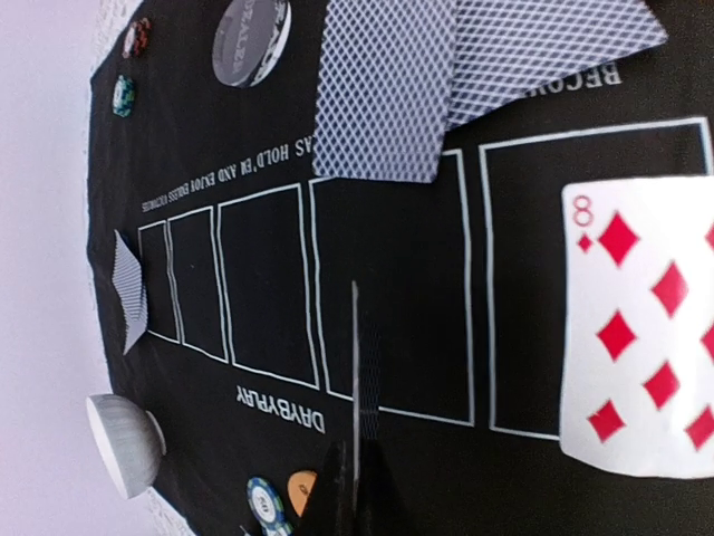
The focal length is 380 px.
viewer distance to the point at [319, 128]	14.6 cm.
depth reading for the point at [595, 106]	8.7 cm.
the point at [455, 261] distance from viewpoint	12.1 cm.
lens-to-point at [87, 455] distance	45.9 cm.
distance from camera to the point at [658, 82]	7.3 cm.
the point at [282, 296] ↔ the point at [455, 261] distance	9.0 cm.
